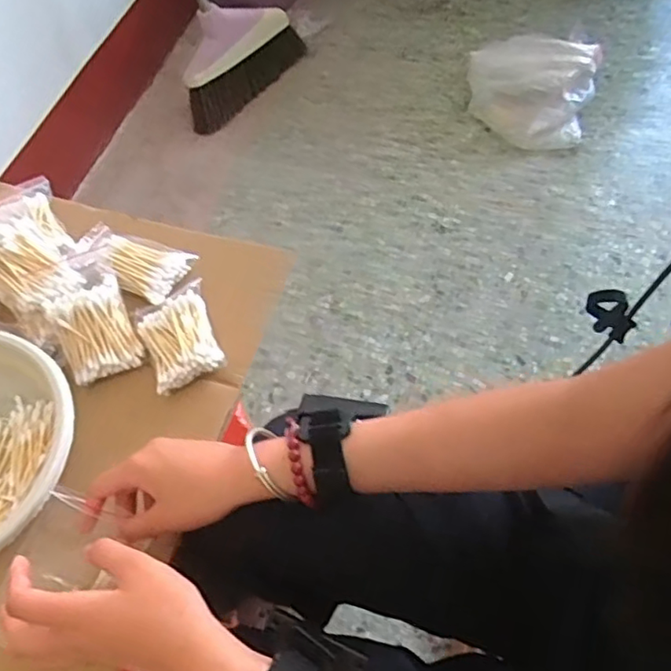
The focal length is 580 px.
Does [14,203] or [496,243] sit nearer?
[14,203]

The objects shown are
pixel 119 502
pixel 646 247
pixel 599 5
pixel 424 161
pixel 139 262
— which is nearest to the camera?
pixel 119 502

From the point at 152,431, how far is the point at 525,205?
3.139ft

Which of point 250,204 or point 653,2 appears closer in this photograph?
point 250,204

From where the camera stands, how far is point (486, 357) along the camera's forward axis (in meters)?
1.027

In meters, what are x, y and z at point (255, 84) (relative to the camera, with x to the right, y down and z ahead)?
(-0.185, -0.591, 1.376)

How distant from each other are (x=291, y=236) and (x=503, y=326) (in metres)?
0.457

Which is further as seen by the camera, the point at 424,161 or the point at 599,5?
the point at 599,5

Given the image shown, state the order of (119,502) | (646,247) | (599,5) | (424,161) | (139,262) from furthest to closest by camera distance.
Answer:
(599,5)
(424,161)
(646,247)
(139,262)
(119,502)

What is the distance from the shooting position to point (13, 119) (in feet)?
4.278

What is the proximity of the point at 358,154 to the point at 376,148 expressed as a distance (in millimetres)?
44

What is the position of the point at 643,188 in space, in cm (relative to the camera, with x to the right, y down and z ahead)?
(66.8, -31.9, 120.9)

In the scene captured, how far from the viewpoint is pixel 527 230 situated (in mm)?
1167

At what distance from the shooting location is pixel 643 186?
1209 millimetres

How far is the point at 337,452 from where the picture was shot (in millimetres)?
375

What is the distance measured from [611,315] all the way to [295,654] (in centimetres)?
32.1

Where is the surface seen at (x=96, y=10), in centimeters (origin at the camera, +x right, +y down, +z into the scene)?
(-47.0, -64.2, 117.7)

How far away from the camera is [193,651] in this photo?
0.320m

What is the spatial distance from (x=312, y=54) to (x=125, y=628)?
1430 mm

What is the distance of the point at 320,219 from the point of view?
1.202 metres

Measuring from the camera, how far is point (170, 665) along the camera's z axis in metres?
0.322

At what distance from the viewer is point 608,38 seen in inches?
56.93

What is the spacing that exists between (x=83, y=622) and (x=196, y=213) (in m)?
0.982
